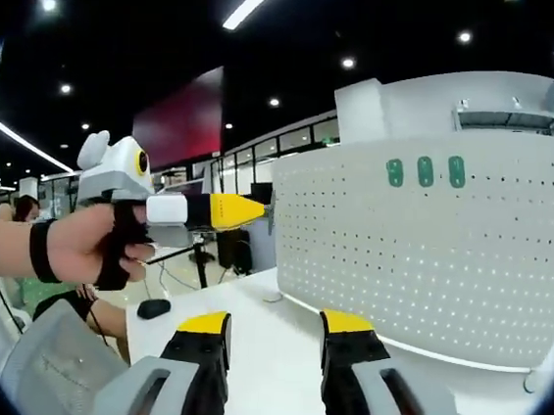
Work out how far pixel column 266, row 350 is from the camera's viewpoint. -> about 32.1 centimetres
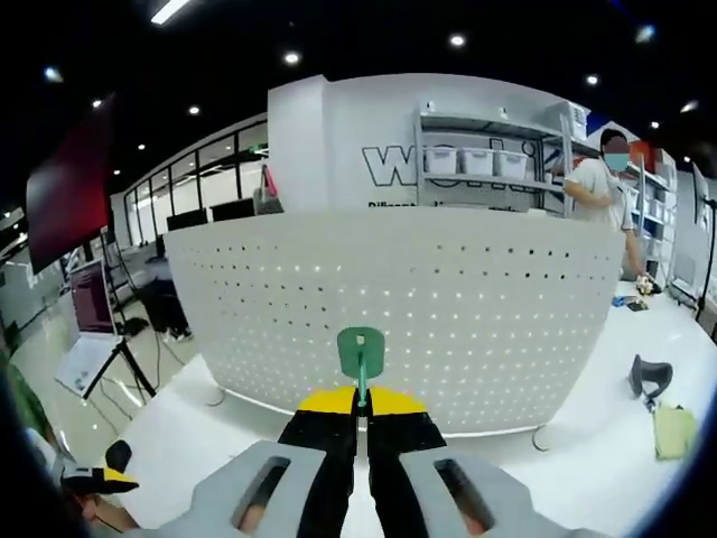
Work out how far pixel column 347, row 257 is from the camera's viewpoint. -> about 24.9 centimetres
